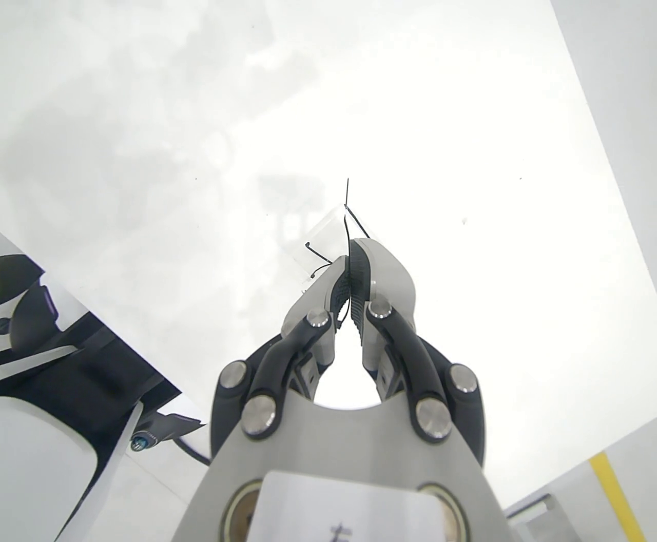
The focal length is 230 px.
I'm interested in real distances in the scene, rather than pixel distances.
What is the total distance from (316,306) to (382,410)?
0.045 meters

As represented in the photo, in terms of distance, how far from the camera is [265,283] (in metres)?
0.271

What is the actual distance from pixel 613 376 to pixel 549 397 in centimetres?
10.5

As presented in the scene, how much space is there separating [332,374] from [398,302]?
0.846ft

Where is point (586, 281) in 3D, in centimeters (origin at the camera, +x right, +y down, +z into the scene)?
(32.4, 3.8, 31.2)

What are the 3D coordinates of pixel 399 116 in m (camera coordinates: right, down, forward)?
(0.056, -0.150, 0.250)

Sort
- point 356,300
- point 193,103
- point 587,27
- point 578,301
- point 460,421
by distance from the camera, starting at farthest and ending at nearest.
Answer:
1. point 578,301
2. point 587,27
3. point 193,103
4. point 356,300
5. point 460,421

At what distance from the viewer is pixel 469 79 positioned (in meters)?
0.250

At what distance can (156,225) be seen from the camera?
246 millimetres

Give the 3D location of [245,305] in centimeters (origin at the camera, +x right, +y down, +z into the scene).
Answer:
(-12.3, 6.3, 27.4)

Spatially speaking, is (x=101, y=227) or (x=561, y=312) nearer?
(x=101, y=227)

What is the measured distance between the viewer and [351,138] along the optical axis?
0.817ft

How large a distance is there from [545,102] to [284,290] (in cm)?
37.3

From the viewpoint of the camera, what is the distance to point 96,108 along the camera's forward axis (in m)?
0.219

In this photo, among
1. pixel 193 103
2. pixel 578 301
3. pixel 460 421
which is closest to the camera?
pixel 460 421

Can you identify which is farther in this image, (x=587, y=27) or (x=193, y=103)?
(x=587, y=27)

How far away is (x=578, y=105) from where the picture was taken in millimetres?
267

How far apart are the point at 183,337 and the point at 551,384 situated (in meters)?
0.515

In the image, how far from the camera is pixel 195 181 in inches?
9.49

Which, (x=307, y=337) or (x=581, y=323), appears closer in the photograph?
(x=307, y=337)

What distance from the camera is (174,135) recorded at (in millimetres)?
231

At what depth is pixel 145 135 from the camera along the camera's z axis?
22.8 cm

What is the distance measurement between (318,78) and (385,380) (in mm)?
276
